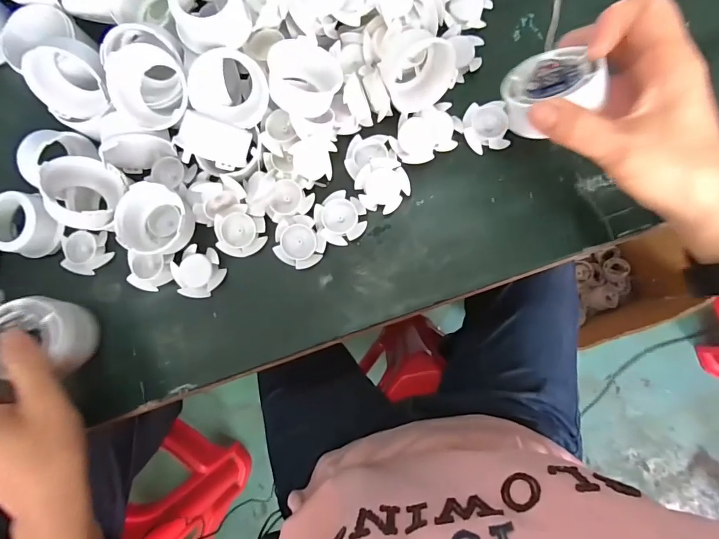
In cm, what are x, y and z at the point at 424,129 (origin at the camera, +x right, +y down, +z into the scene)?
(5.1, -11.0, 32.3)

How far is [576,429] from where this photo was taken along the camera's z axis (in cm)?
49.2

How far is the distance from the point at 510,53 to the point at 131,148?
12.76 inches

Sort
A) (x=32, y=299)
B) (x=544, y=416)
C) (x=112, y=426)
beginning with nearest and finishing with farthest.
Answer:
(x=32, y=299)
(x=544, y=416)
(x=112, y=426)

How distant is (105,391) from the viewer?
35.7 centimetres

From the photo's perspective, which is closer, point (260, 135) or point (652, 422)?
point (260, 135)

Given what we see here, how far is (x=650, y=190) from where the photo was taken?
0.223 meters

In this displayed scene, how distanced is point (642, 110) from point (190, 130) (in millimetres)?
282

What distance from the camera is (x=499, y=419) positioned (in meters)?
0.452

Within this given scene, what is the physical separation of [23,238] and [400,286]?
0.996ft

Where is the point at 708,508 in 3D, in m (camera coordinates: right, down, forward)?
(0.802, 0.548, 0.939)

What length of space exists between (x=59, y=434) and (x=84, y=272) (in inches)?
5.22

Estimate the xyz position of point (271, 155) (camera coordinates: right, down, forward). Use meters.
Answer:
(-0.072, -0.093, 0.336)

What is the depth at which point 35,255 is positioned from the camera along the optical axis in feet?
1.144

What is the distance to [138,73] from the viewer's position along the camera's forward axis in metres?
0.307

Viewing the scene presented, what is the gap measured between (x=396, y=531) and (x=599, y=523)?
102 millimetres

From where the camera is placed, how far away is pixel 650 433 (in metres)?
0.957

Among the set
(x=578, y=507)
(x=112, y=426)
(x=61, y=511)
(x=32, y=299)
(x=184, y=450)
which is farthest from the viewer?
(x=184, y=450)

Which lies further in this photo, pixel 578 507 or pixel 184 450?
pixel 184 450

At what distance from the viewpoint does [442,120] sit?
326 millimetres

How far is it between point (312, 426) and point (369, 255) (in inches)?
12.71

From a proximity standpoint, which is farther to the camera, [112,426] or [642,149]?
[112,426]

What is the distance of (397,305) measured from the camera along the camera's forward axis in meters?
0.328
